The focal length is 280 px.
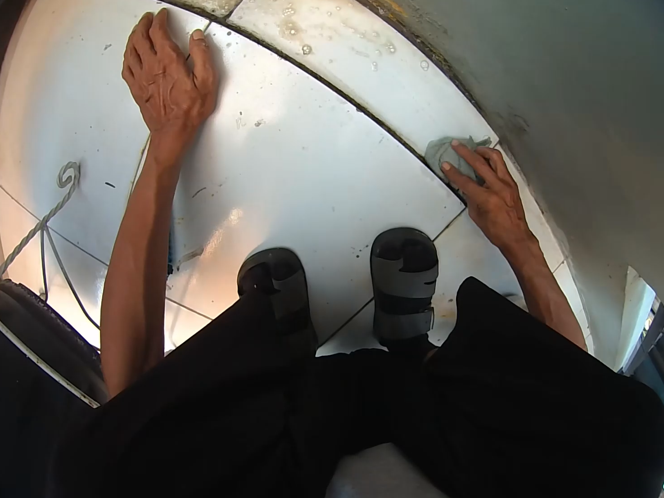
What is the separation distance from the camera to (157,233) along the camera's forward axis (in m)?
0.215

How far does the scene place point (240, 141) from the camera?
28.5 cm

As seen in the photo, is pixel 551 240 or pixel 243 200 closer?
pixel 243 200

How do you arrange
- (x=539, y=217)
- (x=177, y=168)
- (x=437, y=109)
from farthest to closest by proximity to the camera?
(x=539, y=217), (x=437, y=109), (x=177, y=168)

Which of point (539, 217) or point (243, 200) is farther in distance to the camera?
point (539, 217)

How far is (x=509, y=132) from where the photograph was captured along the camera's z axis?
304 millimetres

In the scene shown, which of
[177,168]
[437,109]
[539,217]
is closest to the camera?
[177,168]

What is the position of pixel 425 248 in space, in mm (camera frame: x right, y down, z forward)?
(129, -2, 370)

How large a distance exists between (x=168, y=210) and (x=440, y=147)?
0.328m

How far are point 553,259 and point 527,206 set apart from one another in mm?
209

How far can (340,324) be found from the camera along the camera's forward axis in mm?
472

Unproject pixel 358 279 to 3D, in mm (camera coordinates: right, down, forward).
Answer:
(40, 46, 414)

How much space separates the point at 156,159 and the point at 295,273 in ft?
0.753

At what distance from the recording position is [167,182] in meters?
0.222

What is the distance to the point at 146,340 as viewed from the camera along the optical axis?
0.663ft

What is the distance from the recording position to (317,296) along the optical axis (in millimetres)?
429

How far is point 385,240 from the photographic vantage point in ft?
1.183

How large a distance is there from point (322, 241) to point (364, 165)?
11.7 cm

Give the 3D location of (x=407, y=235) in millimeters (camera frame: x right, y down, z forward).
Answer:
(100, -19, 362)

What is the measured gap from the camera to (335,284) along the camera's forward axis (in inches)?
16.46

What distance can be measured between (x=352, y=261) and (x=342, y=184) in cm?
11.7

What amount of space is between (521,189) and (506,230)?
0.164m

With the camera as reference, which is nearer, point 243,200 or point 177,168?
point 177,168
